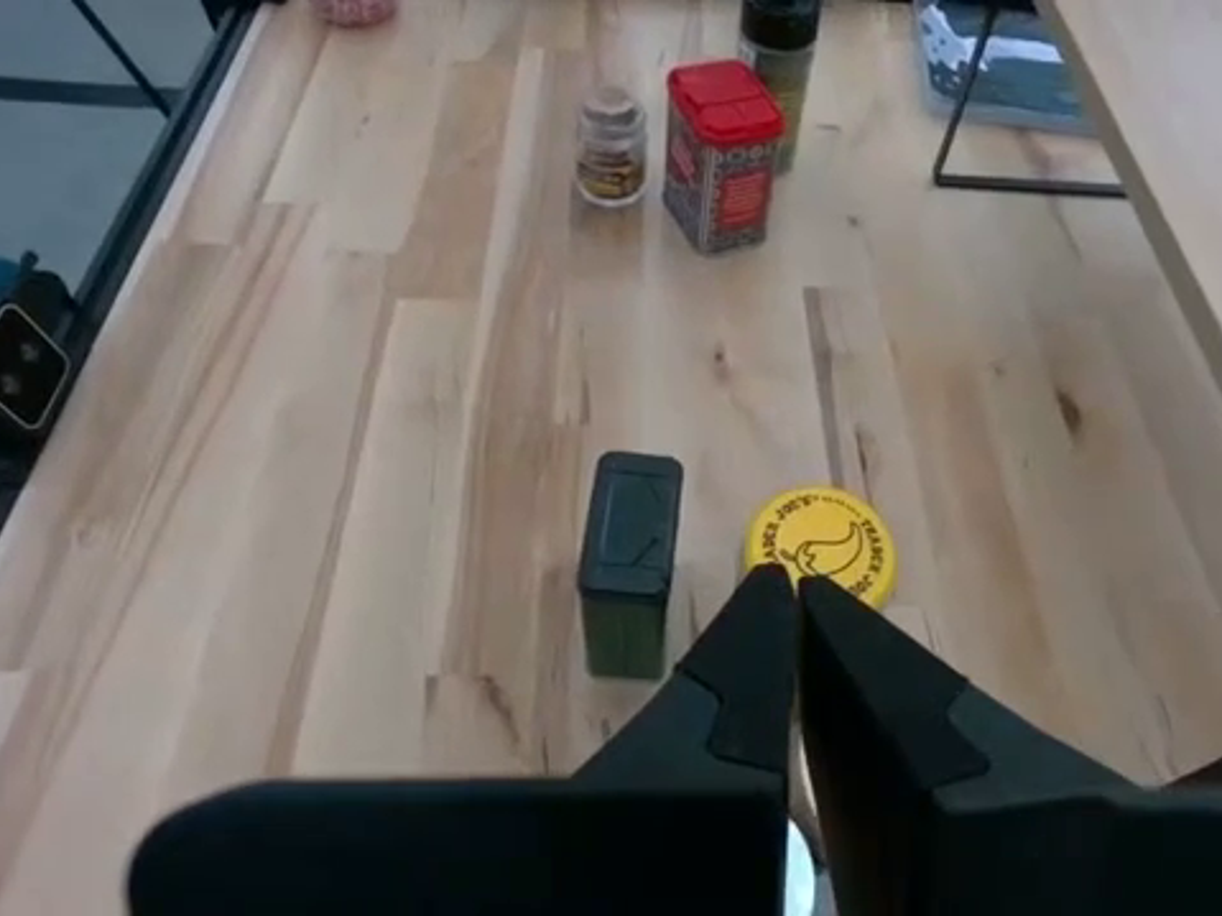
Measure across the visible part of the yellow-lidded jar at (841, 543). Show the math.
True size ≈ 4.7 cm
Endpoints: (753, 518), (897, 560)
Size in pixels = √((897 − 753)² + (560 − 518)²) = 150 px
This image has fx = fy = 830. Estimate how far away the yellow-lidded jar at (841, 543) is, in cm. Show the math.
Depth = focal length × true size ÷ size in pixels = 830 × 4.7 ÷ 150 = 26.0 cm
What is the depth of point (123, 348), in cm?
40.7
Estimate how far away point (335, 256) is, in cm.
45.5
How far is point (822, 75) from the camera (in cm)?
59.7
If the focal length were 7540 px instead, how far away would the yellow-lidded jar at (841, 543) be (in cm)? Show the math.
Depth = focal length × true size ÷ size in pixels = 7540 × 4.7 ÷ 150 = 236.3 cm
